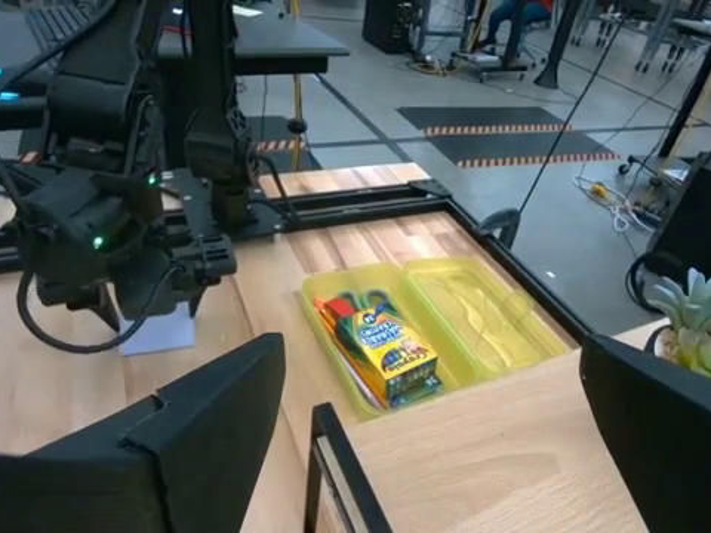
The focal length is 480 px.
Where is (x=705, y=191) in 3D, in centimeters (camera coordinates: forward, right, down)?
(202.4, 157.1, -33.6)

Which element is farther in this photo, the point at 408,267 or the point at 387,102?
the point at 387,102

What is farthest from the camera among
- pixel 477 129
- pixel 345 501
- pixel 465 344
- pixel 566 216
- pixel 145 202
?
pixel 477 129

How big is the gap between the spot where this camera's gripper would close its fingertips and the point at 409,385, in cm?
42.3

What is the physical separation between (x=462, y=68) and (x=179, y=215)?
488.3cm

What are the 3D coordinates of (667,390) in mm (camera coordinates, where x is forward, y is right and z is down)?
(75, 51, 20)

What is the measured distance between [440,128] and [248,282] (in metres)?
3.193

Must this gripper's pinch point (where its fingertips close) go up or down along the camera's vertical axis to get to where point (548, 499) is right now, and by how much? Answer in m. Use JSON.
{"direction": "down", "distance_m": 0.126}

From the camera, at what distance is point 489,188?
288.3 centimetres

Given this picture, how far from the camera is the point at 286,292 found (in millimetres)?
636

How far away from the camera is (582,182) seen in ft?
10.227

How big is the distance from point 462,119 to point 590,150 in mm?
1023

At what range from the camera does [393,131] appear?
11.141 ft

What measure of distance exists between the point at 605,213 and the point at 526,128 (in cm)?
127.6

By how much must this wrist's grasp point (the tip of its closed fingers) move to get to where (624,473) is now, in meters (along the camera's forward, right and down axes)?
(-0.021, 0.032, 0.020)

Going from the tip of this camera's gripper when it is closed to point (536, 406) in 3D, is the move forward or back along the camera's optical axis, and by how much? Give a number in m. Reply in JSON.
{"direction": "forward", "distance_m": 0.237}

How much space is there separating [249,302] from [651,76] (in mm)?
6461

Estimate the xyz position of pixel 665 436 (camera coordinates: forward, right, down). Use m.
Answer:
(0.075, 0.052, 0.028)

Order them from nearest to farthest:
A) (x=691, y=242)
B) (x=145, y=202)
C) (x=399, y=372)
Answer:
(x=145, y=202) → (x=399, y=372) → (x=691, y=242)

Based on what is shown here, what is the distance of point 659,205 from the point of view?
2.811 metres

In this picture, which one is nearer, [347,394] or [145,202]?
[145,202]

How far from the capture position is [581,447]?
31.9cm

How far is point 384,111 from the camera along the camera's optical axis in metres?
3.691

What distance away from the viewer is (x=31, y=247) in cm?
37.0

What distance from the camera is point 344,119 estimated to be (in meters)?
3.459

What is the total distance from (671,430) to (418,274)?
609 mm

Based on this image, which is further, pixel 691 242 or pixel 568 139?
pixel 568 139
